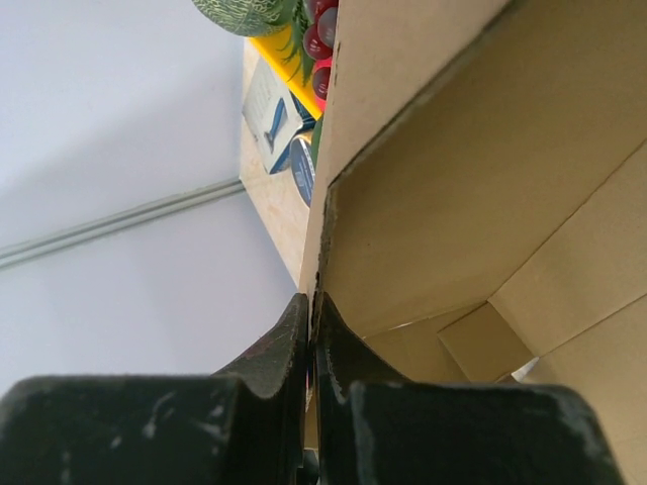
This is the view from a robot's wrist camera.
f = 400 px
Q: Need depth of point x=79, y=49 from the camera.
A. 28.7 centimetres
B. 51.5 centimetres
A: B. 51.5 centimetres
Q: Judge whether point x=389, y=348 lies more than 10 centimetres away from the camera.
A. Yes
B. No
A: A. Yes
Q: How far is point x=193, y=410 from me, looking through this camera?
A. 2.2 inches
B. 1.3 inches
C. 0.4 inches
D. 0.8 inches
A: B. 1.3 inches
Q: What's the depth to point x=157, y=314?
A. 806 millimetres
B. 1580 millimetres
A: A. 806 millimetres
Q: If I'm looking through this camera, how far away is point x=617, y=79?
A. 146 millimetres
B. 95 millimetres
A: A. 146 millimetres
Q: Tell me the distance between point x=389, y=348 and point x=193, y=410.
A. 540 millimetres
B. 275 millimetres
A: B. 275 millimetres
